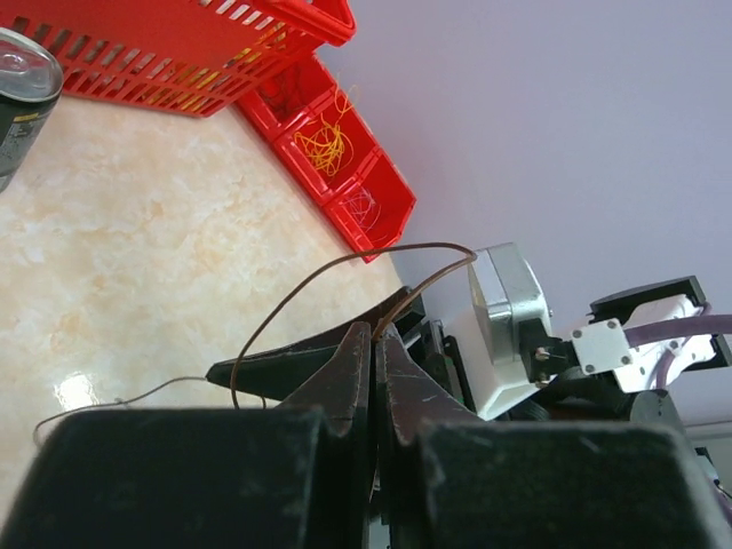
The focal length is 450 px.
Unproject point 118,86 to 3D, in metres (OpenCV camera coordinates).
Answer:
(-0.269, -0.201, 0.469)

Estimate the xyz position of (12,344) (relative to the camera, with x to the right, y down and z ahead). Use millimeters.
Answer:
(-291, 56, 357)

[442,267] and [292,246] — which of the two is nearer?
[292,246]

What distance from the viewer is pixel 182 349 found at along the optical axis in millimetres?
469

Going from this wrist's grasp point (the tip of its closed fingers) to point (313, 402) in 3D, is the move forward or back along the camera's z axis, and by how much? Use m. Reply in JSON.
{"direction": "back", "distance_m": 0.067}

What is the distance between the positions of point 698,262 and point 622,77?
0.982 ft

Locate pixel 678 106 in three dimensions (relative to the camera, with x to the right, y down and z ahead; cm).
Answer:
(44.0, -24.1, 63.4)

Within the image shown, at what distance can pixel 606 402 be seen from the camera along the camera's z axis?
23.2 centimetres

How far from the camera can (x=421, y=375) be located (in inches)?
3.83

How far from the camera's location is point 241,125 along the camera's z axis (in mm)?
655

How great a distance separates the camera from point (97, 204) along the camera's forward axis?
1.474ft

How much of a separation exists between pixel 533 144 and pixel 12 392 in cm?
74.7

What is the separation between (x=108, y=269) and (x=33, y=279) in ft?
0.21

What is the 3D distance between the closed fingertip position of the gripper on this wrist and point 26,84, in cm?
30.4

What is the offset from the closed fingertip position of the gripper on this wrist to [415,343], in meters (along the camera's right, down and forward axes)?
(0.024, 0.019, 0.101)

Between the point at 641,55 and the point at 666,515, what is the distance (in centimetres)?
79.3

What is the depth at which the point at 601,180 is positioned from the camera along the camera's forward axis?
0.70 meters

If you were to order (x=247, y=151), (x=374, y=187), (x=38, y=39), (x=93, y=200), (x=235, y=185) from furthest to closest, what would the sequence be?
(x=374, y=187) > (x=247, y=151) > (x=235, y=185) > (x=93, y=200) > (x=38, y=39)

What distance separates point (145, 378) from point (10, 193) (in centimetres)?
20.3

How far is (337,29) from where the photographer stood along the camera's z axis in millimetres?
457

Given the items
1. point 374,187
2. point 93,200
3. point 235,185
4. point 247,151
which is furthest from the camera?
point 374,187

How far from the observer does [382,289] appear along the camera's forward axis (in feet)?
2.61

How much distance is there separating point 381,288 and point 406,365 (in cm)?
69.4

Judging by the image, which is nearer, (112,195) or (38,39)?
(38,39)

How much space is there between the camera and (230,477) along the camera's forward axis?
3.1 cm

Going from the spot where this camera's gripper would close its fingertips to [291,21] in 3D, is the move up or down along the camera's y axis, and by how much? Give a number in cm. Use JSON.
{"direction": "up", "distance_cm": 26.0}

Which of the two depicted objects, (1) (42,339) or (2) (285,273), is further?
(2) (285,273)
